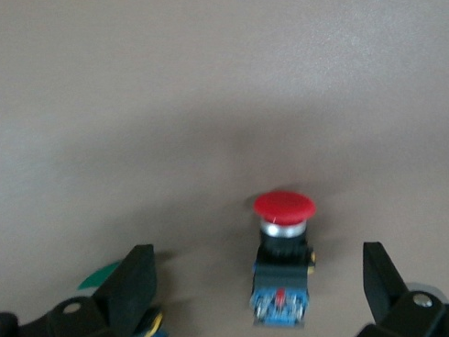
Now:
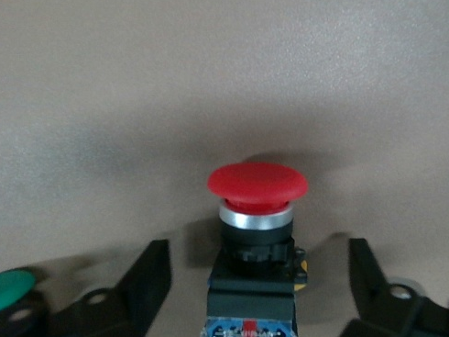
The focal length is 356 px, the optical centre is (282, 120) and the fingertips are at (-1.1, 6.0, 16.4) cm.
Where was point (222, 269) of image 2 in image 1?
[262, 259]
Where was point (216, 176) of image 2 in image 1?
[257, 202]
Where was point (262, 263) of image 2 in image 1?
[288, 256]
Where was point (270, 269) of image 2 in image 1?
[292, 259]
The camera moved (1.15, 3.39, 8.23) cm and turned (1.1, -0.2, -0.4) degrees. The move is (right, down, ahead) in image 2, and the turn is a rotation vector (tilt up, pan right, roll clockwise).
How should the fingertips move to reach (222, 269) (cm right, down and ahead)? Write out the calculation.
Match in image 1: (262, 259)
Lens distortion: small
Without the rotation = (262, 259) rotated by (-1.1, 0.2, 0.4) degrees = (262, 267)
Parallax in x = 262 − 222 = 40 px
Pixels from centre = 262 − 282 = -20 px
Depth = (focal length × move right − pixels from centre × move ahead) ÷ parallax = (356 × 1.15 − (-20) × 8.23) ÷ 40 = (409.4 − (-164.6)) ÷ 40 = 574 ÷ 40 = 14.3 cm
Right of the camera = (x − centre x) × depth ÷ focal length = (222 − 282) × 14.3 ÷ 356 = -2.4 cm
Down from the camera = (y − centre y) × depth ÷ focal length = (269 − 120) × 14.3 ÷ 356 = 6.0 cm
Offset = (right, down, depth) − fingertips = (-2.4, 6.0, 14.3) − (-1.1, 6.0, 16.4) = (-1.3, 0.0, -2.1) cm
If I closed now, would that point be between the fingertips? yes
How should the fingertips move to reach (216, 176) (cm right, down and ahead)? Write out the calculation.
Match in image 1: (257, 202)
Lens distortion: small
Without the rotation = (257, 202) rotated by (-1.1, 0.2, 0.4) degrees = (258, 209)
Parallax in x = 258 − 216 = 42 px
Pixels from centre = 258 − 282 = -24 px
Depth = (focal length × move right − pixels from centre × move ahead) ÷ parallax = (356 × 1.15 − (-24) × 8.23) ÷ 42 = (409.4 − (-197.52)) ÷ 42 = 606.92 ÷ 42 = 14.5 cm
Right of the camera = (x − centre x) × depth ÷ focal length = (216 − 282) × 14.5 ÷ 356 = -2.7 cm
Down from the camera = (y − centre y) × depth ÷ focal length = (176 − 120) × 14.5 ÷ 356 = 2.3 cm
Offset = (right, down, depth) − fingertips = (-2.7, 2.3, 14.5) − (-1.1, 6.0, 16.4) = (-1.6, -3.7, -1.9) cm
If I closed now, would that point be between the fingertips? no
